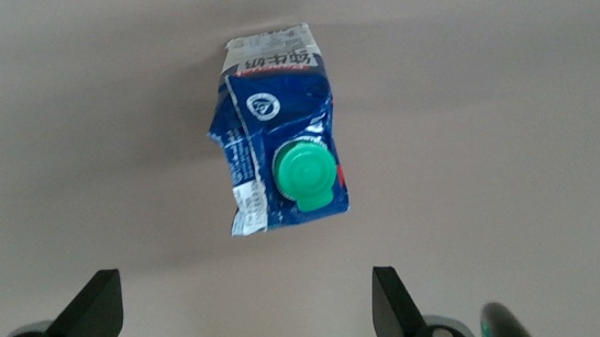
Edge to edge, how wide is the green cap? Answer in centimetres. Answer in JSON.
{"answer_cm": 3.2}
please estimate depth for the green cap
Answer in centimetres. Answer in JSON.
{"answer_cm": 21.5}
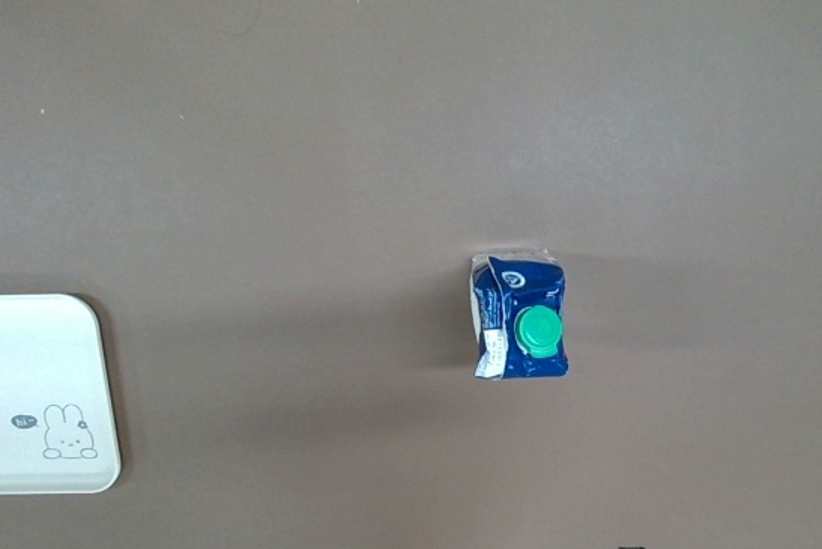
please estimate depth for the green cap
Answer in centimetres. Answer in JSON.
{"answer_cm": 39.6}
